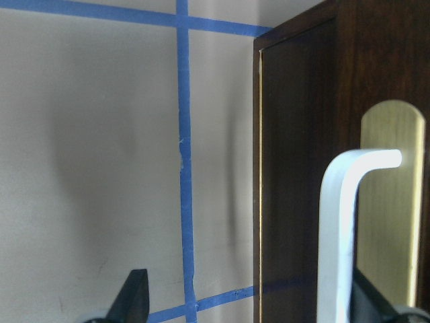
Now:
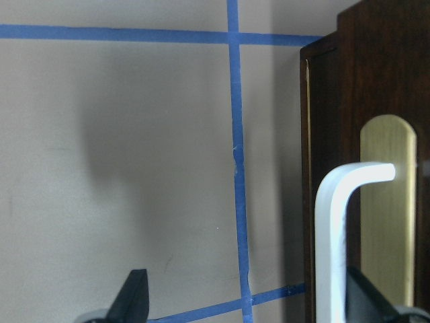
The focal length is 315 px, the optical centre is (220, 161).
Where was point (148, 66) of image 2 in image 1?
[83, 45]
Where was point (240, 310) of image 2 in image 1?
[183, 317]
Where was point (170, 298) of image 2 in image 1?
[105, 306]
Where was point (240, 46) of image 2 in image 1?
[190, 30]
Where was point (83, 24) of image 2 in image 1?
out of view
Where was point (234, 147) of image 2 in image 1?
[180, 140]
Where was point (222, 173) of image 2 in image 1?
[167, 168]
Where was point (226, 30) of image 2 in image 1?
[174, 12]
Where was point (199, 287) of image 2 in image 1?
hidden
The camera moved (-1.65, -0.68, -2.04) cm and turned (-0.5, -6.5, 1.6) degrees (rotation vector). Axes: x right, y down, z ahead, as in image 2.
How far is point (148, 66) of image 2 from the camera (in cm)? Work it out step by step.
Same point in image 1: (83, 45)
Lens distortion: small
Without the rotation = (83, 45) rotated by (0.5, 6.5, -1.6) degrees = (120, 50)
Disparity in x = 120 - 148 = -28 px
Pixels from centre = 120 - 220 = -100 px
Depth = (focal length * move right - pixels from centre * move ahead) / disparity = (315 * (-1.65) - (-100) * (-2.04)) / (-28) = (-519.75 - 204) / (-28) = -723.75 / (-28) = 25.8 cm
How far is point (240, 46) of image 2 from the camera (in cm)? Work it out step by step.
Same point in image 1: (190, 30)
Lens distortion: small
Without the rotation = (190, 30) rotated by (0.5, 6.5, -1.6) degrees = (222, 28)
Disparity in x = 222 - 240 = -18 px
Pixels from centre = 222 - 220 = 2 px
Depth = (focal length * move right - pixels from centre * move ahead) / disparity = (315 * (-1.65) - 2 * (-2.04)) / (-18) = (-519.75 - (-4.08)) / (-18) = -515.67 / (-18) = 28.6 cm
